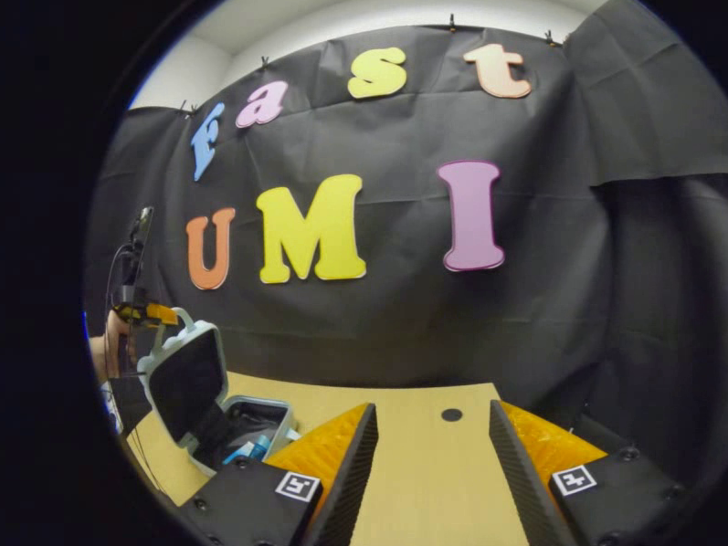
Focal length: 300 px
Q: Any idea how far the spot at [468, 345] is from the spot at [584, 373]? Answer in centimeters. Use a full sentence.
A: The segment joining the spot at [468, 345] and the spot at [584, 373] has a length of 40.8 cm.
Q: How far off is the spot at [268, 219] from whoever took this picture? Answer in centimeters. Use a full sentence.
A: From the viewpoint of this photo, the spot at [268, 219] is 82.5 cm away.
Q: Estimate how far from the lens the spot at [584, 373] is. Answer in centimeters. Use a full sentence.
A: The depth of the spot at [584, 373] is 68.0 cm.
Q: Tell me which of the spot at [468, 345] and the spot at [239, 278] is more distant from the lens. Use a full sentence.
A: Comparing how far the spot at [468, 345] and the spot at [239, 278] are from the camera, the farther is the spot at [239, 278].
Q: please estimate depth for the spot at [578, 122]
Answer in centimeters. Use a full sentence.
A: The spot at [578, 122] lies at roughly 62.5 cm from the camera.
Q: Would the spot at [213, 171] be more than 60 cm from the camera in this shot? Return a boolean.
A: true
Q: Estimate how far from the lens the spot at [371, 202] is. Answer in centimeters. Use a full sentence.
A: The distance from the camera to the spot at [371, 202] is 76.1 cm.
